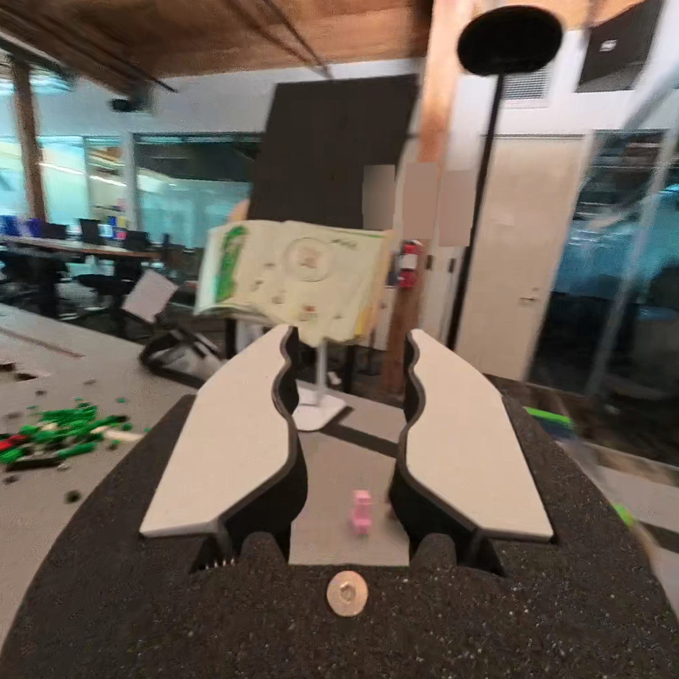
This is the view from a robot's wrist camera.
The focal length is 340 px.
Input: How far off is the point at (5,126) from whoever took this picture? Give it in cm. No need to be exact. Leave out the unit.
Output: 522
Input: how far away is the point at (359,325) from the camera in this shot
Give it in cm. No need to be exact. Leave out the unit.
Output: 54
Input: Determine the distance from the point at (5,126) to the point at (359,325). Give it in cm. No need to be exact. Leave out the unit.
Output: 733
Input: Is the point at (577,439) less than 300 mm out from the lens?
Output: No.
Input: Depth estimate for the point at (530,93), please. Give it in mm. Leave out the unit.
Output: 3198
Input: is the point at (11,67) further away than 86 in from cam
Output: Yes.
